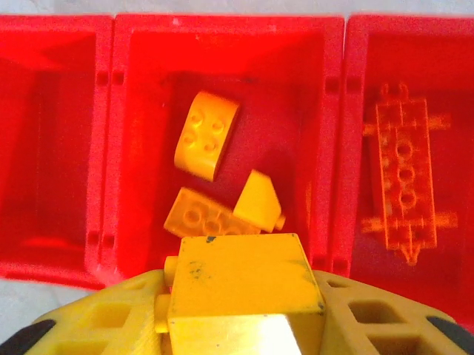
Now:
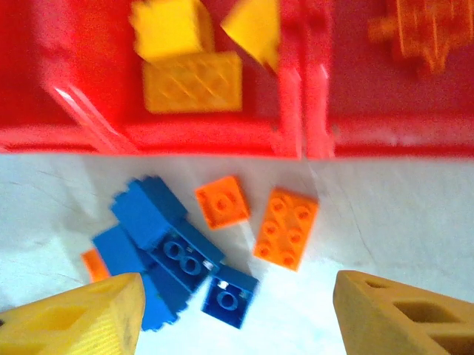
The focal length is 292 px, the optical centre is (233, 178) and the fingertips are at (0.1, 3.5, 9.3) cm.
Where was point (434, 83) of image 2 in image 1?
[408, 269]
